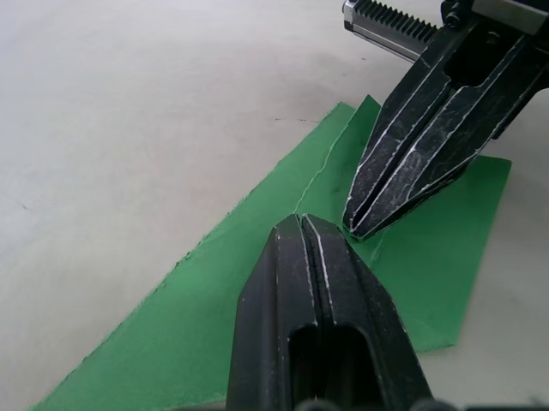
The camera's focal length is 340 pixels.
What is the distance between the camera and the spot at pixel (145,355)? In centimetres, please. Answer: 8.3 cm
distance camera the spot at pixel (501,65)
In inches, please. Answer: 3.7 in
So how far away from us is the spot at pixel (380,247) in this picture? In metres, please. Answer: 0.102 m
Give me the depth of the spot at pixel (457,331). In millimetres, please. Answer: 92 mm
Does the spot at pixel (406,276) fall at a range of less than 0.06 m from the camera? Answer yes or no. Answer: No
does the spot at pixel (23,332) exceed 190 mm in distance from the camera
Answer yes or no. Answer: No
